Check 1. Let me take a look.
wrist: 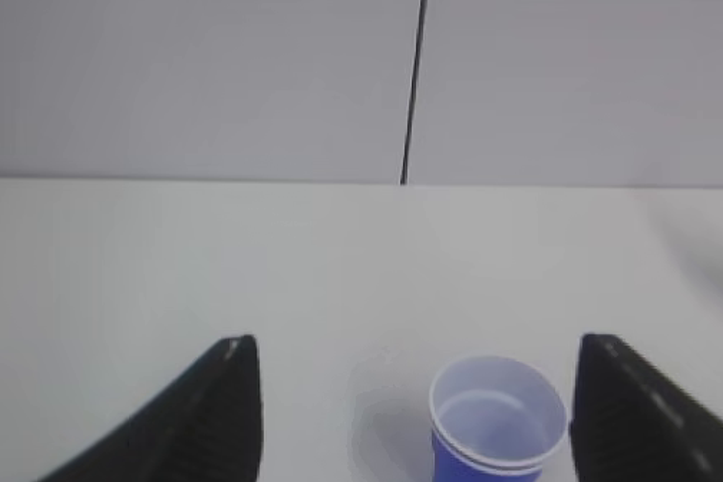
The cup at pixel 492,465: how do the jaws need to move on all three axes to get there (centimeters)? Right 3.8 cm, down 16.6 cm, forward 16.8 cm
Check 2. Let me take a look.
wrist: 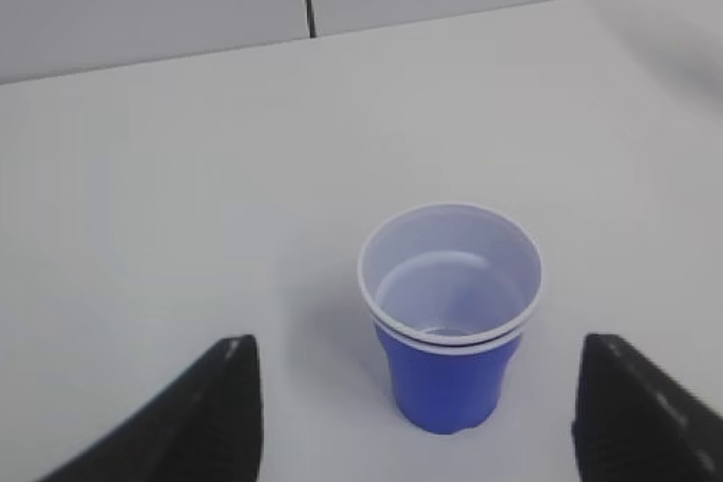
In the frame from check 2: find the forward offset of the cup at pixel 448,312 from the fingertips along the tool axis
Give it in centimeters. Around 16.6 cm
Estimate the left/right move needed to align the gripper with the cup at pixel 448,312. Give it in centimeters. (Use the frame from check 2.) Right 1.5 cm
